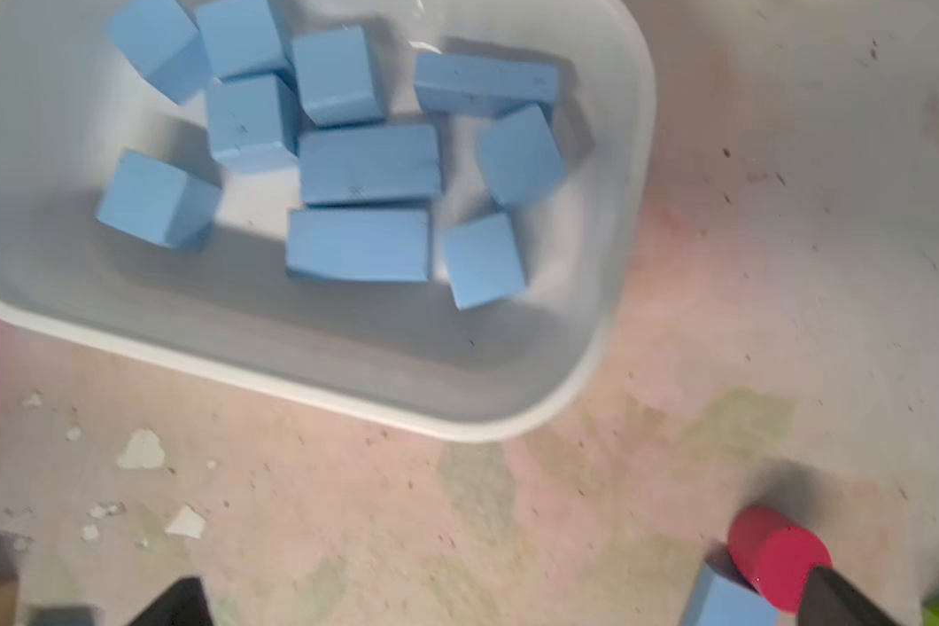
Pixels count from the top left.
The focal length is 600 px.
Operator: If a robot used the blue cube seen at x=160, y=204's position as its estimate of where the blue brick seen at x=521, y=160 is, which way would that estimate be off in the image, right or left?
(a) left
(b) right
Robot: (a)
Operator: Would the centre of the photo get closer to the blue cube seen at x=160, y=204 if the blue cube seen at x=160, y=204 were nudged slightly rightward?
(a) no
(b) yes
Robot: (b)
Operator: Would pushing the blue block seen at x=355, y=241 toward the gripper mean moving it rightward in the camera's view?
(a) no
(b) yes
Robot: (b)
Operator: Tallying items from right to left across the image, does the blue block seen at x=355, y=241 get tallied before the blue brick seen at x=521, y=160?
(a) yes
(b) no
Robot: (b)
